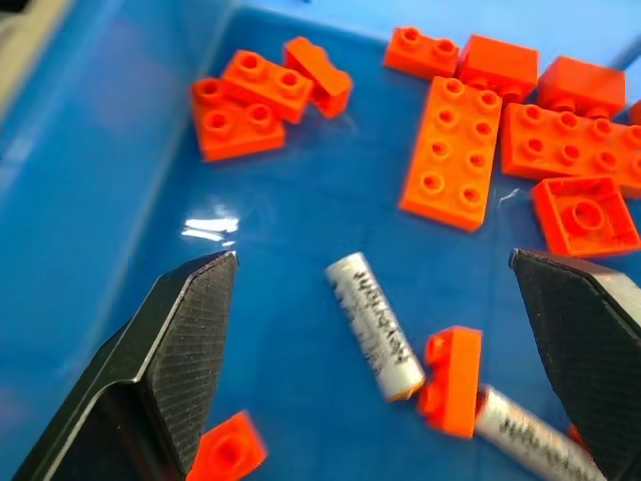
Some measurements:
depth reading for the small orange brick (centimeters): 11.9
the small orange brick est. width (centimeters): 1.4
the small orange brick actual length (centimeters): 3.1
